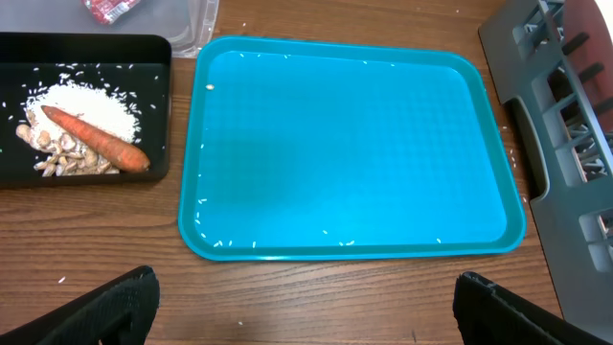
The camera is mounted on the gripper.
<question>If the goal is to get the carrot nearer the photo's vertical midline, should I tap its right or left side?</question>
<answer>left</answer>
<question>Would turning the camera right reduce the error in centring the black tray at 31,51?</question>
<answer>no</answer>
<question>If the robot kept only the left half of the image, would the black tray at 31,51 still be visible?</question>
<answer>yes</answer>
